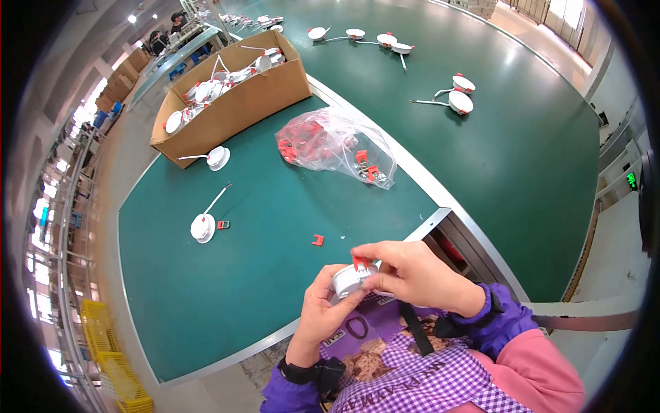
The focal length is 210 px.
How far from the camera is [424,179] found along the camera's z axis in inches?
15.47

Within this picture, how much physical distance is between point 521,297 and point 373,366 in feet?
1.10

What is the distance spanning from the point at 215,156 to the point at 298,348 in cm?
48.9

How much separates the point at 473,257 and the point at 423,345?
230mm

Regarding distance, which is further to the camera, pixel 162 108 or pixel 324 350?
pixel 162 108

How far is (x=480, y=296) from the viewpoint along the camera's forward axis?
205 millimetres

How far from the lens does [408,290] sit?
0.21m

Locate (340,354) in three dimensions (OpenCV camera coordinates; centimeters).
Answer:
(1.3, 30.4, 34.5)

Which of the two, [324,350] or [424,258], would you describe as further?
[324,350]

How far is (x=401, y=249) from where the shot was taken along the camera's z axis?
0.21 m

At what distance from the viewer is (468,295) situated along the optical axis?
19.8cm

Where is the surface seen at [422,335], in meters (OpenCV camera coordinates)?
(0.153, 0.228, 0.290)

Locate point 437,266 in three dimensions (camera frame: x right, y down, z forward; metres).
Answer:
(0.109, 0.067, 0.199)

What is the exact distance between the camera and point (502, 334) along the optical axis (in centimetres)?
18.8

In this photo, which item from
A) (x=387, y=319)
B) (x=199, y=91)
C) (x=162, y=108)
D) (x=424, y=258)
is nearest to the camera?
(x=424, y=258)

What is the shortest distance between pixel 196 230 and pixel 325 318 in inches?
14.48

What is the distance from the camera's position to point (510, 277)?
295mm

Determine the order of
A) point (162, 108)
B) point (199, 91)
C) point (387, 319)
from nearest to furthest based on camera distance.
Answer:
point (387, 319) < point (162, 108) < point (199, 91)

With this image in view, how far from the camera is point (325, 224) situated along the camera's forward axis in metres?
0.39

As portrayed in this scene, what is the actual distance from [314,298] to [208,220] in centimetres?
32.6

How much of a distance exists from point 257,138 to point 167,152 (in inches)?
10.59

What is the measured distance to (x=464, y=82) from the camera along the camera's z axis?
0.45 metres
